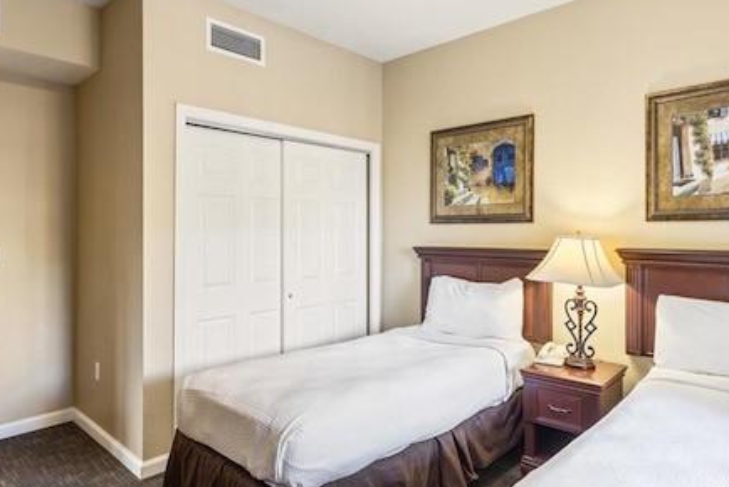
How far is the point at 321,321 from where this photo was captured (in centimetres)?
383

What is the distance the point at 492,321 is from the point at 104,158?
2.69 meters

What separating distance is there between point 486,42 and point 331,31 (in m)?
1.11

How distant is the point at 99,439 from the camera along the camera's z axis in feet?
11.1

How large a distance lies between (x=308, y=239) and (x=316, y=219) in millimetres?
170

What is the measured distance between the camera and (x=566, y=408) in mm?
2516

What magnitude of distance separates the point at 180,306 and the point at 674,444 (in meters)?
2.56

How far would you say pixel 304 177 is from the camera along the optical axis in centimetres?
372

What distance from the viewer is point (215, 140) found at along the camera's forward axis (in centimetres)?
323

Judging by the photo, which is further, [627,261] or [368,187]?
[368,187]

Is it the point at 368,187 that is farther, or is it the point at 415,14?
the point at 368,187

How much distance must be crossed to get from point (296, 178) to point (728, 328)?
278 centimetres

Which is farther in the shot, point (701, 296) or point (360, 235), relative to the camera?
point (360, 235)

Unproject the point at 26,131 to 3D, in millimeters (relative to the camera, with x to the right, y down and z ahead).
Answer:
(-2277, -762, 3621)

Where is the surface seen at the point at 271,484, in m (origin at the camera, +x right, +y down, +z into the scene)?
(-0.34, 0.90, 1.91)

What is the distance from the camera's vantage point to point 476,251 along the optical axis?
343cm

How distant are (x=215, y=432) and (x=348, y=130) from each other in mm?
2492

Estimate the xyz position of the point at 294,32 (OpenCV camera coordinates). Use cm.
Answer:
(-48, -150, 360)

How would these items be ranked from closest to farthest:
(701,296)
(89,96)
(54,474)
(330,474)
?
(330,474) < (701,296) < (54,474) < (89,96)

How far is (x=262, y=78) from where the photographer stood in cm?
342

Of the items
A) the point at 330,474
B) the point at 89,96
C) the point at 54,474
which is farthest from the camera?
the point at 89,96

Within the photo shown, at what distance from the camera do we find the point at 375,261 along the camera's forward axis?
413 cm

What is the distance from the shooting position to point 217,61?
3.19 meters
